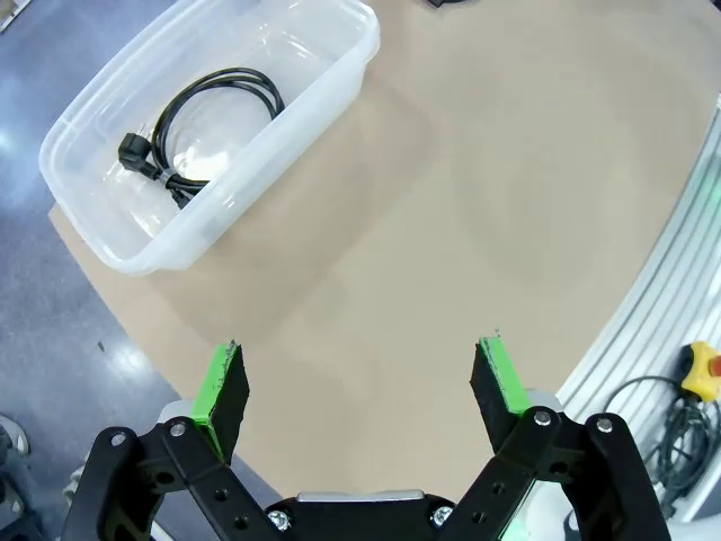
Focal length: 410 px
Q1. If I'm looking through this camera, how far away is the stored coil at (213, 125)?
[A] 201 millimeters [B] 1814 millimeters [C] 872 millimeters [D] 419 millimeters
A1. D

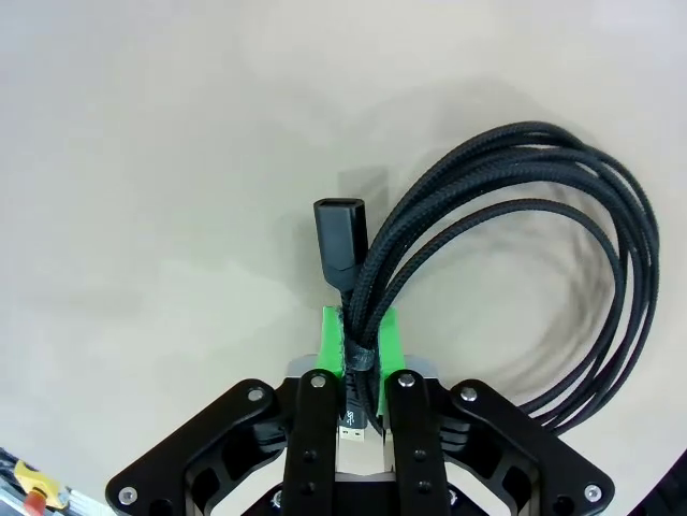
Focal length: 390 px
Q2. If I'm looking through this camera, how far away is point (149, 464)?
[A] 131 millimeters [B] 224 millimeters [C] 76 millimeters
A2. C

